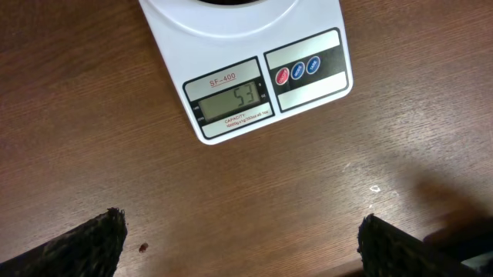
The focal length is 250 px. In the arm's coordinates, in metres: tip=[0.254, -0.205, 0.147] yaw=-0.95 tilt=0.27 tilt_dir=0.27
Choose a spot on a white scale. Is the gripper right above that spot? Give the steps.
White scale: pixel (256, 54)
Spot straight below the gripper: (231, 140)
Error right in the picture: about 0.021 m
Error up in the picture: about 0.080 m
Picture right, in the arm's axes = (cos(yaw), sin(yaw)) = (cos(-0.95), sin(-0.95)) = (0.582, -0.813)
Picture up, in the arm's axes = (-sin(yaw), cos(yaw)) = (0.813, 0.582)
Move = error right * picture right + error up * picture up = 0.021 * (0.582, -0.813) + 0.080 * (0.813, 0.582) = (0.077, 0.029) m
Goal = tip + move = (0.254, -0.205) + (0.077, 0.029) = (0.331, -0.176) m
Distance to move = sqrt(0.077^2 + 0.029^2) = 0.082 m
Lined up (within 0.02 m)? 0.082 >= 0.02, so no
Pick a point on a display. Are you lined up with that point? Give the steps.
Display: pixel (240, 97)
Spot straight below the gripper: (231, 140)
Error right in the picture: about 0.008 m
Error up in the picture: about 0.044 m
Picture right, in the arm's axes = (cos(yaw), sin(yaw)) = (cos(-0.95), sin(-0.95)) = (0.582, -0.813)
Picture up, in the arm's axes = (-sin(yaw), cos(yaw)) = (0.813, 0.582)
Move = error right * picture right + error up * picture up = 0.008 * (0.582, -0.813) + 0.044 * (0.813, 0.582) = (0.040, 0.019) m
Goal = tip + move = (0.254, -0.205) + (0.040, 0.019) = (0.294, -0.186) m
Distance to move = sqrt(0.040^2 + 0.019^2) = 0.044 m
Lined up (within 0.02 m)? 0.044 >= 0.02, so no
